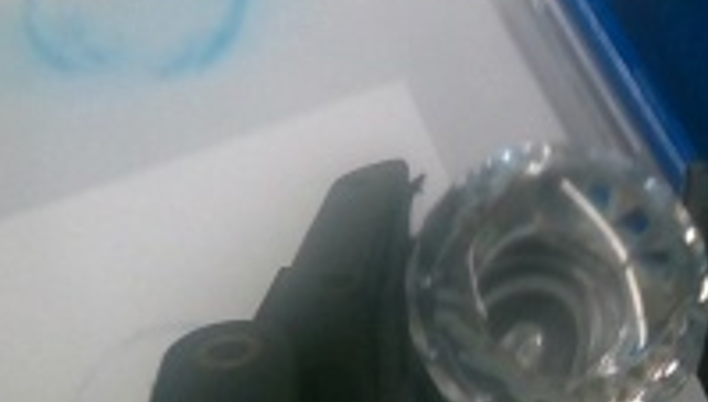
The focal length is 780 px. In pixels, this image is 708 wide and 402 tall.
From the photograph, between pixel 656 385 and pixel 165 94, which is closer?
pixel 656 385

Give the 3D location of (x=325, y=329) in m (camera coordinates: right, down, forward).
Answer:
(-0.002, 0.012, 0.077)

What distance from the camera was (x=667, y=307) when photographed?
0.259 ft

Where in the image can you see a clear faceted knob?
(560, 286)

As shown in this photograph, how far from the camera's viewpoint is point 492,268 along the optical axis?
0.086 m

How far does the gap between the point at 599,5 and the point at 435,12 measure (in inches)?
1.49

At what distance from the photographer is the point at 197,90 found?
173 mm

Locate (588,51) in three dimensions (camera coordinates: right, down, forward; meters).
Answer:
(0.048, -0.031, 0.153)

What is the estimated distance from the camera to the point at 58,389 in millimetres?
153

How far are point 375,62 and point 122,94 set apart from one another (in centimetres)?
5.4

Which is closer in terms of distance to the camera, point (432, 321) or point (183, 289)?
point (432, 321)

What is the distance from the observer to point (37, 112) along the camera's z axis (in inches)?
6.84

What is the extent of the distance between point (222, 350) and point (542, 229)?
0.119ft

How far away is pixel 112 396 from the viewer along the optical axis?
15.1 centimetres

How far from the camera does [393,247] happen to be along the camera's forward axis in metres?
0.089

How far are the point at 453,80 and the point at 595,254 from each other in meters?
0.092

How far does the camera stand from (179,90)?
173 millimetres

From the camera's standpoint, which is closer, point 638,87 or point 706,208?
point 706,208
